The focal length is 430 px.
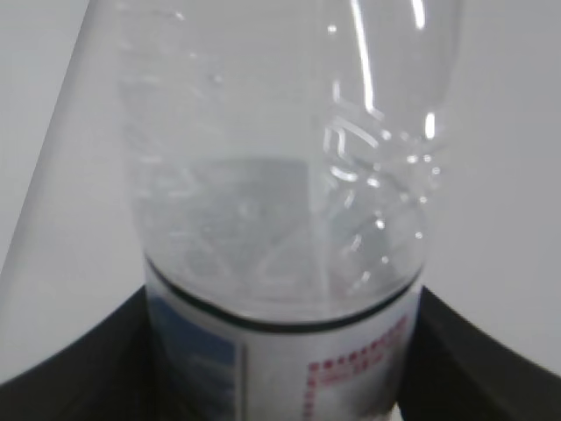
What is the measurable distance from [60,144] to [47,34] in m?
0.112

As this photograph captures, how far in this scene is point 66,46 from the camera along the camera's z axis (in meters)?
0.424

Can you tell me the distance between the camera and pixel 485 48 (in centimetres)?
32.8

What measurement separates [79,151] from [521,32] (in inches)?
14.76

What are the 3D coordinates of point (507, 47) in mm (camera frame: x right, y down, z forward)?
(167, -109, 322)

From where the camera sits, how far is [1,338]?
0.344 metres

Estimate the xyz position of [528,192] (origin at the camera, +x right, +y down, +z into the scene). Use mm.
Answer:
(168, -2, 296)

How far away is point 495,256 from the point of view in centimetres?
29.4

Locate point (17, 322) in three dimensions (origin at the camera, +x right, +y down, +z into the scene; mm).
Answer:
(-217, 104, 356)

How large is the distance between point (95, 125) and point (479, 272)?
0.343 meters

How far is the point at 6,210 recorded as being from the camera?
39.9cm

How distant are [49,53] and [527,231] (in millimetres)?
436

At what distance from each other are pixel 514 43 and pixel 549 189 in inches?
4.44

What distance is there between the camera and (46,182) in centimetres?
38.2

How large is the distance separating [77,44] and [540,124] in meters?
0.414

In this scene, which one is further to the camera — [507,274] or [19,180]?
[19,180]

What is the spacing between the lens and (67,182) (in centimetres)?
38.3

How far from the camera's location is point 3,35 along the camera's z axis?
0.388 metres

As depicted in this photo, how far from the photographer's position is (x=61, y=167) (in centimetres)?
38.5
